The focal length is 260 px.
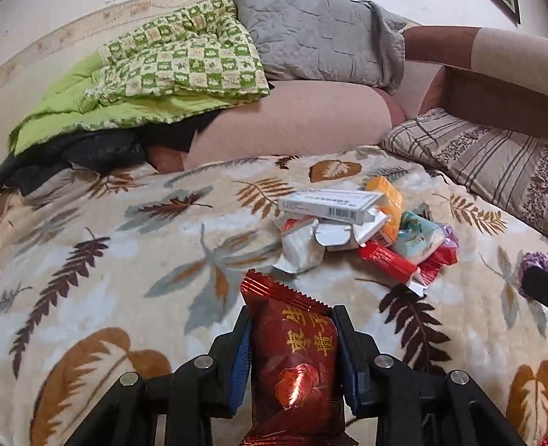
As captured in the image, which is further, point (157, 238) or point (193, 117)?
point (193, 117)

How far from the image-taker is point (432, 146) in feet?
1.834

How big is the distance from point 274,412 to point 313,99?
714 mm

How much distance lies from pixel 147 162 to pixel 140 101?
0.513 ft

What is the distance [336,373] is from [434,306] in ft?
0.592

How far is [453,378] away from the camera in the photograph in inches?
2.11

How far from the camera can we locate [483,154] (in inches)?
18.64

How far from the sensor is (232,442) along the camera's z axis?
0.110m

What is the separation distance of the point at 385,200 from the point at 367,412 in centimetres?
22.9

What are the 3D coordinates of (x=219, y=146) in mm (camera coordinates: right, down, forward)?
(-133, -188, 596)

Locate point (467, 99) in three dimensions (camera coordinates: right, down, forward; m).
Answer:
(0.649, -0.452, 0.618)

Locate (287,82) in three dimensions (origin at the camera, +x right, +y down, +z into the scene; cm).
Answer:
(3.3, -41.1, 66.4)

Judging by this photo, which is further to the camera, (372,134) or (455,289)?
(372,134)

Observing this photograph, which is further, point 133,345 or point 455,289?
point 455,289

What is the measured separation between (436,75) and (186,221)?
0.910 meters

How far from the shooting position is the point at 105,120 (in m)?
0.445

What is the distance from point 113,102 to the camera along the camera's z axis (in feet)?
1.525

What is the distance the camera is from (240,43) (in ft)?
1.756

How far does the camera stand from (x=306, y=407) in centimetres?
6.5

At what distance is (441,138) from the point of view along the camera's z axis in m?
0.567

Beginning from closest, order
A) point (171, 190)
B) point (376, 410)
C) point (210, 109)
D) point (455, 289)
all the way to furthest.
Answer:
point (376, 410), point (455, 289), point (171, 190), point (210, 109)

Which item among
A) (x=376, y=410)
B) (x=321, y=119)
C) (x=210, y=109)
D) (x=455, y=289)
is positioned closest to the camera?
(x=376, y=410)

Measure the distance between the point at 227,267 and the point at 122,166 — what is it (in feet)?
1.376
